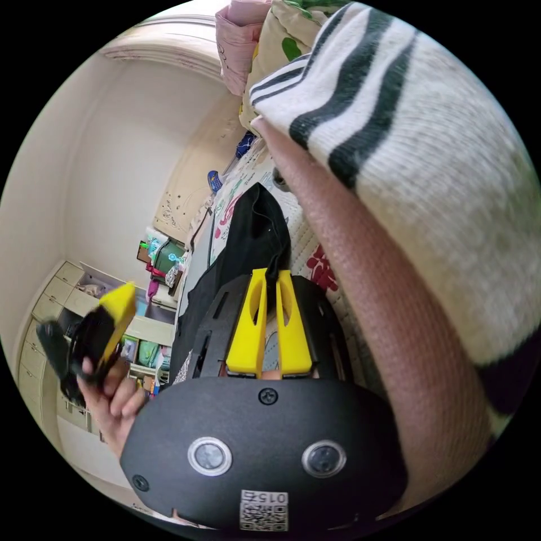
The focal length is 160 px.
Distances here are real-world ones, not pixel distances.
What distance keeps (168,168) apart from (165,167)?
4.8 centimetres

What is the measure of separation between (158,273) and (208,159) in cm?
240.8

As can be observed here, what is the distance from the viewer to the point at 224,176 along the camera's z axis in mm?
2397

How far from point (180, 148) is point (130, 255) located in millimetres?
2561

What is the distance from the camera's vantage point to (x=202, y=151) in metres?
2.190

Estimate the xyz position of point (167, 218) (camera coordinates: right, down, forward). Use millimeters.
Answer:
(-2094, -1135, 2702)

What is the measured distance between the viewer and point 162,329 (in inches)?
132.02

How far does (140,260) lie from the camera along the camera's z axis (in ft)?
9.771

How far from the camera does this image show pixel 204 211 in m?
2.372

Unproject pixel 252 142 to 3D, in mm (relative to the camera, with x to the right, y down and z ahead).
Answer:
(-281, -2029, 1923)

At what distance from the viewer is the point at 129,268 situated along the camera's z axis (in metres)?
2.966

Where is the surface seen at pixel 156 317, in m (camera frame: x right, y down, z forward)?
(-3.083, 1.141, 3.555)

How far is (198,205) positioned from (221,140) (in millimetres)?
1297

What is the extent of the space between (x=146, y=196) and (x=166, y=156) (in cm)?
87.5

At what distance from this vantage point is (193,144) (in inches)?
81.59

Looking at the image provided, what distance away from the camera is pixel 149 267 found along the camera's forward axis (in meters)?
2.721

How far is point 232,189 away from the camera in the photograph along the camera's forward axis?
154.5 cm
